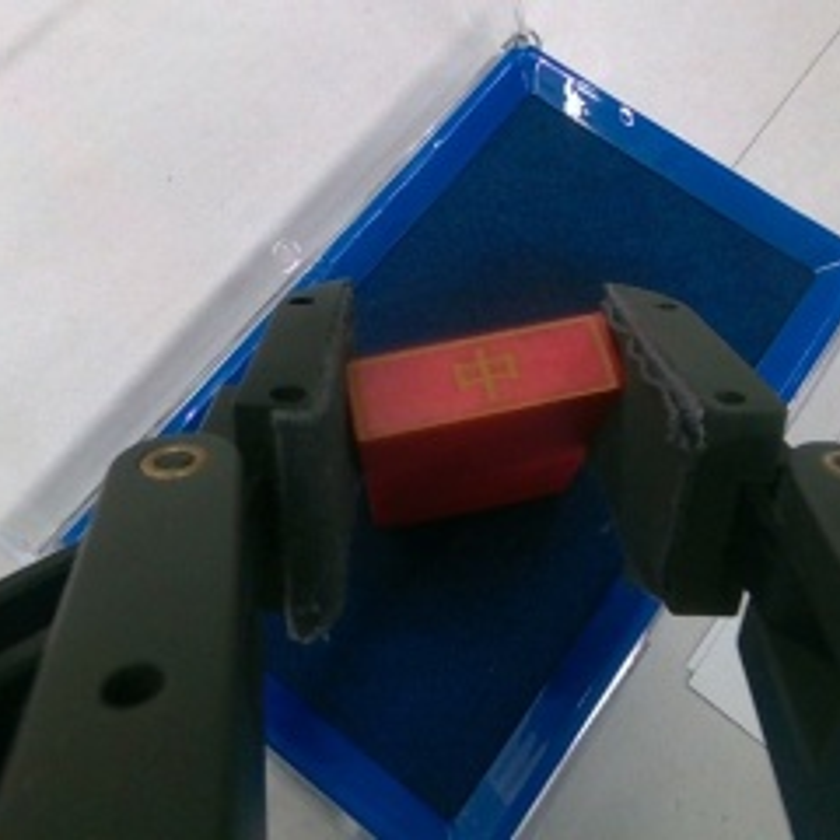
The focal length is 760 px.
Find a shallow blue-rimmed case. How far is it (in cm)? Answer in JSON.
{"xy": [663, 211], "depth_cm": 14.6}
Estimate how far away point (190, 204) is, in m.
0.16
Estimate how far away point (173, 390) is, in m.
0.15
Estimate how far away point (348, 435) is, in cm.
9.6
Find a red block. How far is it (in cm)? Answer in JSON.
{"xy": [477, 421], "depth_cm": 9.8}
